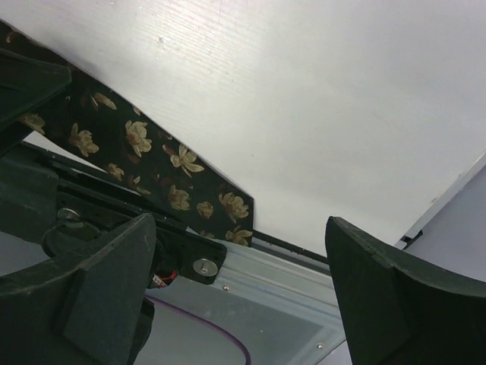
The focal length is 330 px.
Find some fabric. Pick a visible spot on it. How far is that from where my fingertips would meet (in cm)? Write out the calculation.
Where the fingertips would meet: at (239, 222), depth: about 14.9 cm
Fabric: at (88, 121), depth: about 28.8 cm
Forward = object depth - fingertip depth = 28.8 - 14.9 = 13.9 cm
Right of the fingertips: about -13.5 cm
Down from the fingertips: about -7.2 cm
Distance = sqrt(forward^2 + right^2 + down^2) = sqrt(13.9^2 + (-13.5)^2 + (-7.2)^2) = 20.7 cm
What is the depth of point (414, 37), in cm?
22.4
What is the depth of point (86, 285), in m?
0.09
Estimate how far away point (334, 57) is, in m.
0.24
